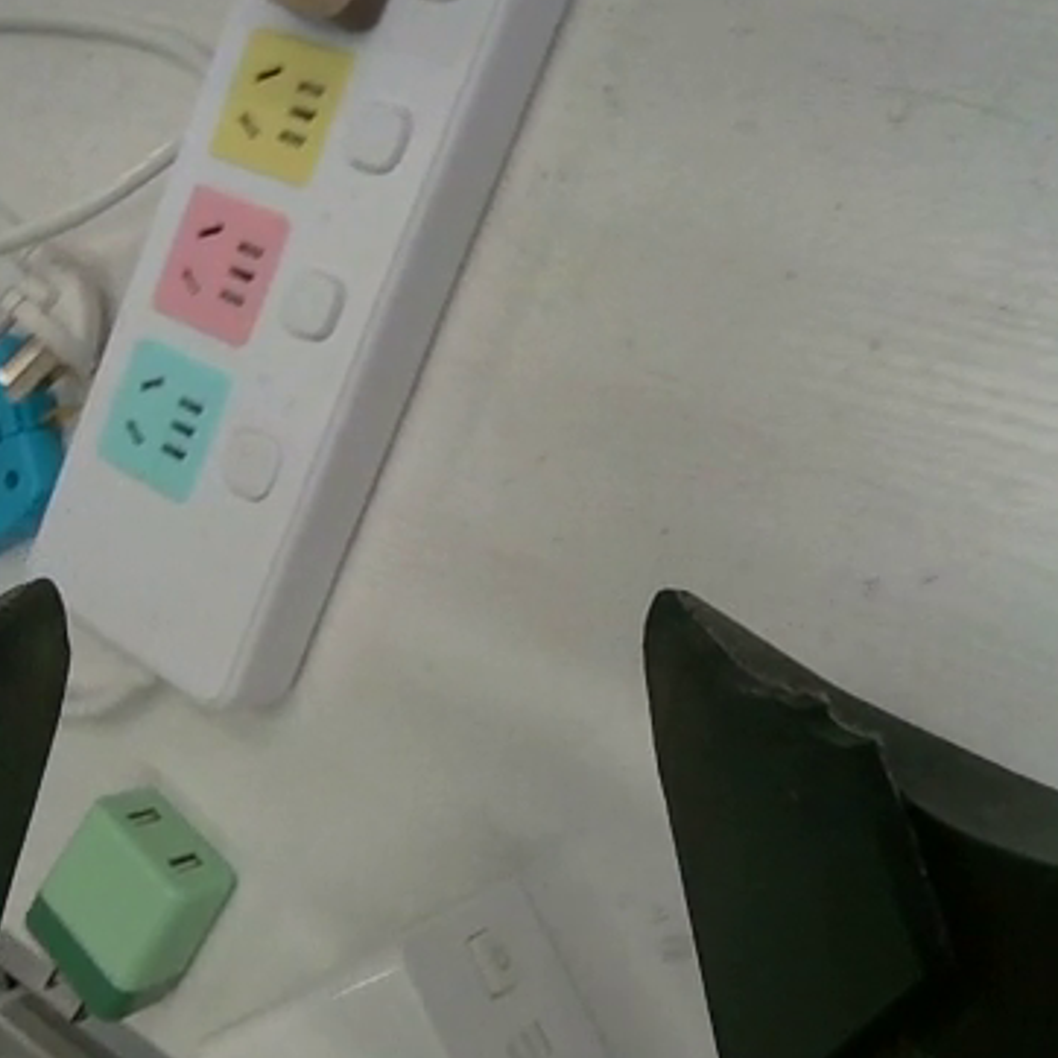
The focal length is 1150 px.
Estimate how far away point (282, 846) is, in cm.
30.4
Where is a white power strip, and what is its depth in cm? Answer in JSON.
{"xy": [448, 1053], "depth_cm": 21.3}
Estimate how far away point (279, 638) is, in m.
0.287
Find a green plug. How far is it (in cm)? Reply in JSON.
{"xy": [138, 889], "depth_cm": 29.5}
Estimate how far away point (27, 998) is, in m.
0.350
